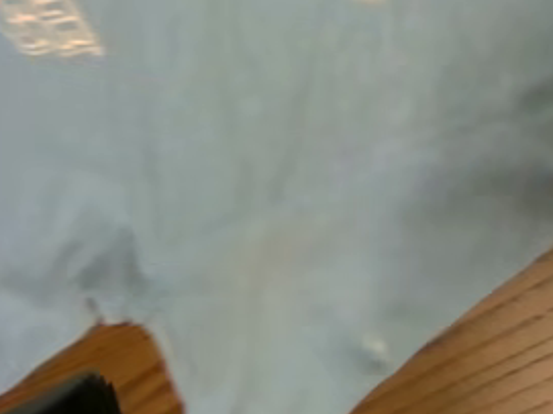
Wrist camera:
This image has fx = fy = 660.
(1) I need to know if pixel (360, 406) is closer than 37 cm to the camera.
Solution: yes
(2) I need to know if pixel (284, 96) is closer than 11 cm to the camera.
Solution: no
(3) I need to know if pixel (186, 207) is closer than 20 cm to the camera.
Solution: no
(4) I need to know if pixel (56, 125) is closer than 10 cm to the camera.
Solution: no
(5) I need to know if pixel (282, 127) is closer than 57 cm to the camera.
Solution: yes
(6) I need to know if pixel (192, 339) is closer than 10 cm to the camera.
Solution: no
